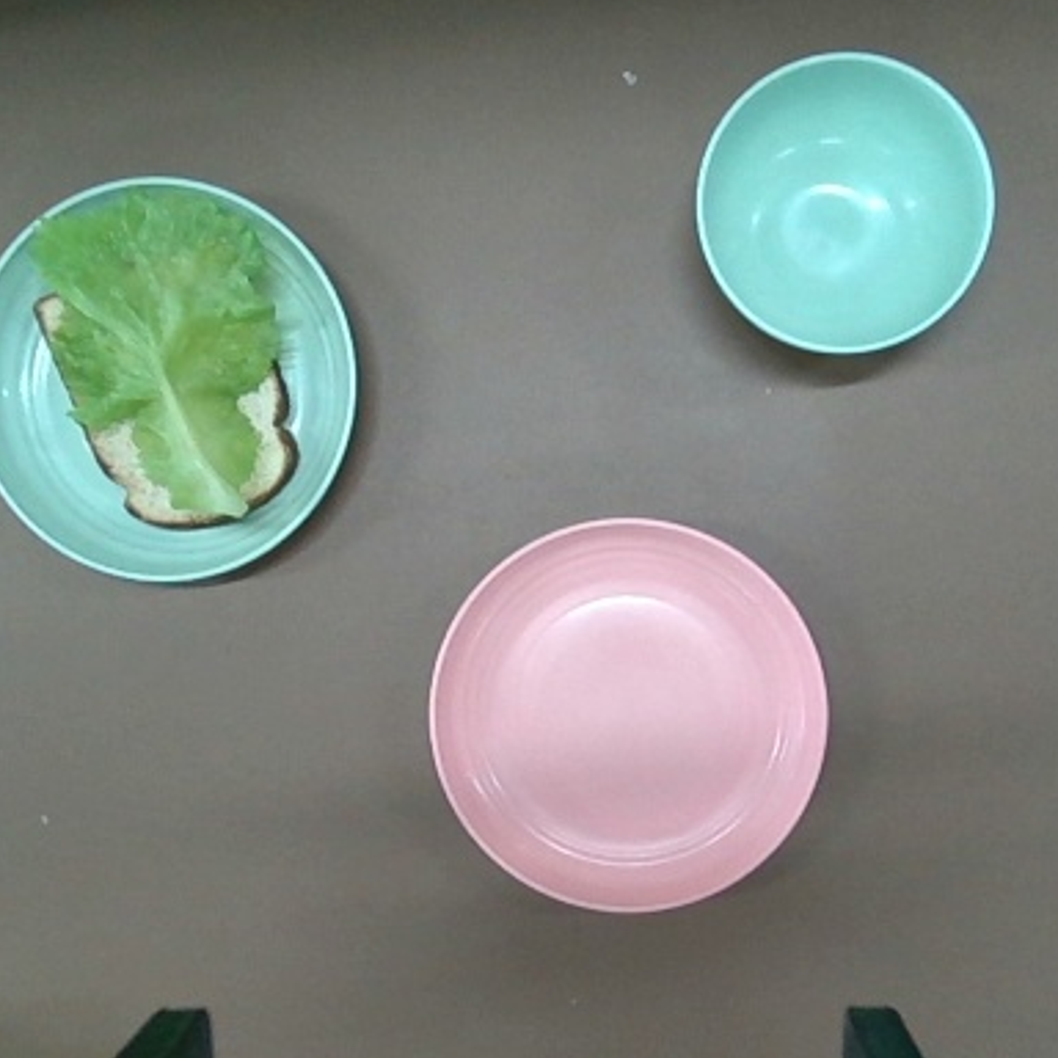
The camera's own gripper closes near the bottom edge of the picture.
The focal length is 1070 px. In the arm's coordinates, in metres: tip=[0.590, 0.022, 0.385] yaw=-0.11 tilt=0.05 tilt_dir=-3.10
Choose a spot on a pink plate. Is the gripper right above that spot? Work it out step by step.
Pink plate: at (629, 714)
Spot straight below the gripper: (616, 677)
Offset right in the picture ≈ 0.006 m
Offset up in the picture ≈ -0.019 m
Picture right, in the arm's axes = (cos(yaw), sin(yaw)) = (cos(-0.11), sin(-0.11)) = (0.994, -0.110)
Picture up, in the arm's axes = (-sin(yaw), cos(yaw)) = (0.110, 0.994)
Move = offset right × picture right + offset up × picture up = 0.006 × (0.994, -0.110) + (-0.019) × (0.110, 0.994) = (0.004, -0.020) m
Goal = tip + move = (0.590, 0.022) + (0.004, -0.020) = (0.594, 0.002) m
Distance to move = √(0.004² + (-0.020)²) = 0.02040 m
Lined up (within 0.02 m)? 0.02040 ≥ 0.02, so no
